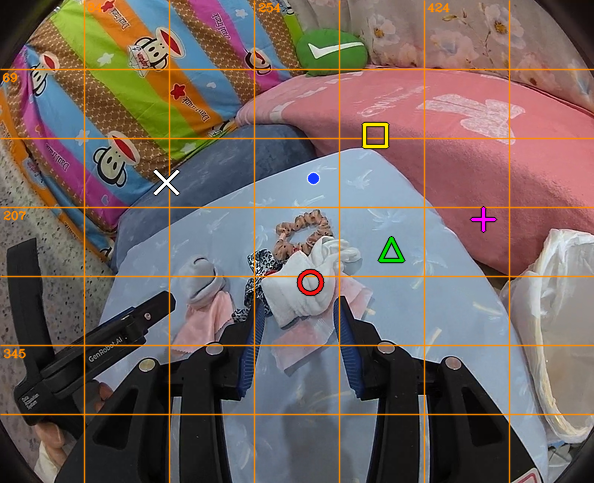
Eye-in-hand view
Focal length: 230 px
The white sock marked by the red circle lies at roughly 17.8cm from the camera.
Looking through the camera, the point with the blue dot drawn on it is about 37.7cm away.
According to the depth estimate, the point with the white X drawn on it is 77.3cm from the camera.
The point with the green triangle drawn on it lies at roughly 23.4cm from the camera.
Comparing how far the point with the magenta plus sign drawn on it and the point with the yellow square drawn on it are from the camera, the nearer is the point with the magenta plus sign drawn on it.
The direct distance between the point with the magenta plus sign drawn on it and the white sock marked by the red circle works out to 33.0cm.
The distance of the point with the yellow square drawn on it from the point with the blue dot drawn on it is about 16.7cm.
